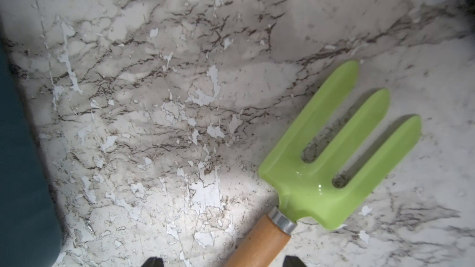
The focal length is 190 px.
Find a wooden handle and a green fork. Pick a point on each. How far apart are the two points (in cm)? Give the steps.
Wooden handle: pixel (266, 239), depth ~ 13.0 cm
Green fork: pixel (310, 196), depth ~ 13.2 cm
Offset across the image ~ 4.1 cm
Depth offset = 13.2 - 13.0 = 0.2 cm
Distance = sqrt(offset across the image**2 + depth offset**2) = sqrt(4.1**2 + 0.2**2) = 4.1 cm
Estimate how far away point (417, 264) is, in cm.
14.3
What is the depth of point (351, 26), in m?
0.12
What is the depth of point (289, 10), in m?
0.12
